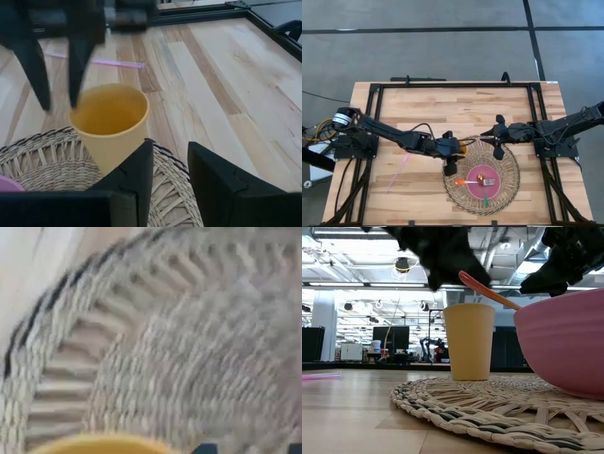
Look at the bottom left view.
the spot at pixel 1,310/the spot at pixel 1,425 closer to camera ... The spot at pixel 1,425.
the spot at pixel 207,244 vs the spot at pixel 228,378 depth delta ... 7.7 cm.
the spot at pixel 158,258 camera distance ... 35.2 cm.
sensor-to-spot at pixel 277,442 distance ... 25.7 cm.
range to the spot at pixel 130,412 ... 27.3 cm.
